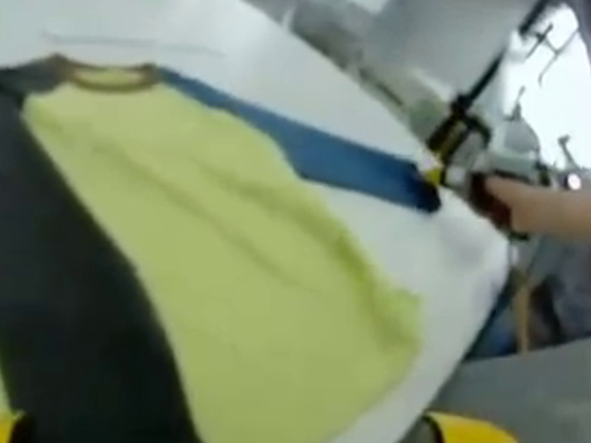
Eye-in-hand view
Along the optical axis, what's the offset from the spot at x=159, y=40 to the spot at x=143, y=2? 13 centimeters
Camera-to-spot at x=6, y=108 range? 24 centimeters
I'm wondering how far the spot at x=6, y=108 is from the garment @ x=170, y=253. 19 centimeters
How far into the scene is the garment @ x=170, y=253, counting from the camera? 25 centimeters
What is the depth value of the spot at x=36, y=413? 13 centimeters
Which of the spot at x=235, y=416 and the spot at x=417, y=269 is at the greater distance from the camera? The spot at x=417, y=269
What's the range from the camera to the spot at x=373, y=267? 36 centimeters
